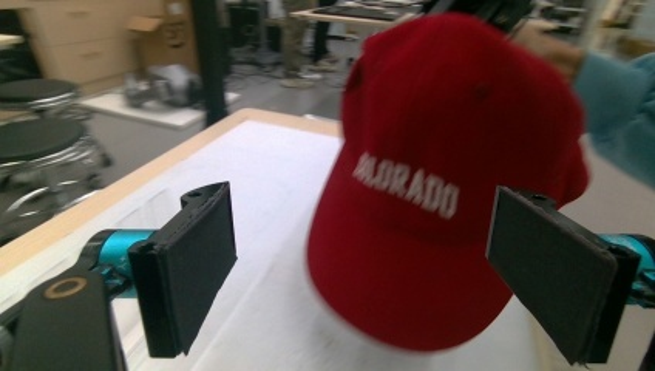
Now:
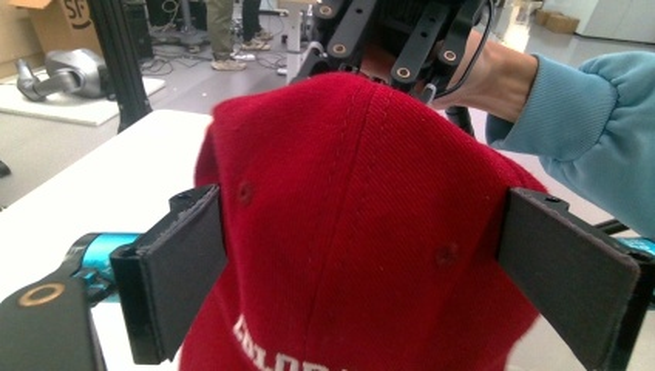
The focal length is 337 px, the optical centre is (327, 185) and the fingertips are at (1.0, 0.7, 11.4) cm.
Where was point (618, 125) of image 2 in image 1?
[651, 106]
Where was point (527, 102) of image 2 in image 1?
[572, 83]
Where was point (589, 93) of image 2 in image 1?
[625, 80]
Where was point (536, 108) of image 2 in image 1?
[580, 88]
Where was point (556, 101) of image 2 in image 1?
[598, 85]
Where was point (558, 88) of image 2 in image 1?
[599, 75]
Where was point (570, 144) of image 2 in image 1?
[611, 122]
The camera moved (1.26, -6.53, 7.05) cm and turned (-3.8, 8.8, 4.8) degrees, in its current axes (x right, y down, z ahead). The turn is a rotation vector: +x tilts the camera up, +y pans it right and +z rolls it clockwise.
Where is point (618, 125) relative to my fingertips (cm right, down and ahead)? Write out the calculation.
Match in image 1: (651, 106)
Lens distortion: small
With the camera's turn undone = (651, 106) rotated by (3.8, -8.8, -4.8) degrees = (561, 71)
Shift in x = 561 - 618 = -57 px
Pixels from centre = 561 - 327 = 234 px
Depth = (focal length · move right - pixels from centre · move ahead) / shift = (337 · 1.26 - 234 · 7.05) / (-57) = (424.62 - 1649.7) / (-57) = -1225.08 / (-57) = 21.5 cm
Right of the camera ≈ 18.8 cm
Down from the camera ≈ -3.8 cm
Offset = (right, down, depth) - fingertips = (18.8, -3.8, 21.5) - (1.0, 0.7, 11.4) = (17.8, -4.5, 10.1) cm
Between the fingers? no
